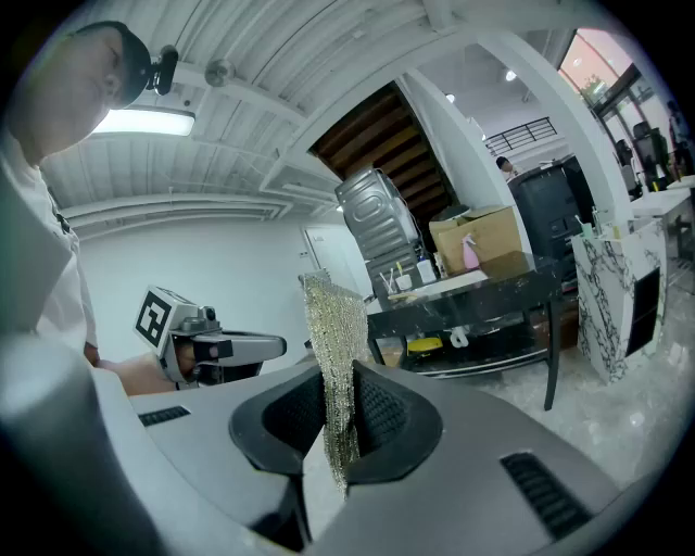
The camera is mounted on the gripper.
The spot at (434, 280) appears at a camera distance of 3.4ft.
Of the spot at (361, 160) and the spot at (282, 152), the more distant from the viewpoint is the spot at (361, 160).
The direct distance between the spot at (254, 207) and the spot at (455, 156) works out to 8.9ft.
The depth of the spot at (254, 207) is 7.0ft.
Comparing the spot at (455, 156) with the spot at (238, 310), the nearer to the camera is the spot at (455, 156).
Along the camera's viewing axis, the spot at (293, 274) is 8.9ft out.
